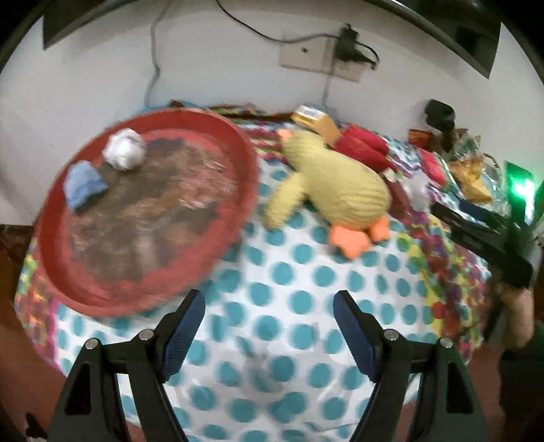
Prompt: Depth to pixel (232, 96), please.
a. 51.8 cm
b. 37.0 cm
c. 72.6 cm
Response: b.

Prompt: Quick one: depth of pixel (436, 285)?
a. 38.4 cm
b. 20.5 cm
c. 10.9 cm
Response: b.

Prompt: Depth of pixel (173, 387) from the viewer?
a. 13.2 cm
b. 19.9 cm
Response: a.

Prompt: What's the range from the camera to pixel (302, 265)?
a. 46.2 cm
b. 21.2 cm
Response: b.

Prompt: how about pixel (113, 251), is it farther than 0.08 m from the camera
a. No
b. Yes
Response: b.

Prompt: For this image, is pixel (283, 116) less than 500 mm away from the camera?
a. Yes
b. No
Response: a.

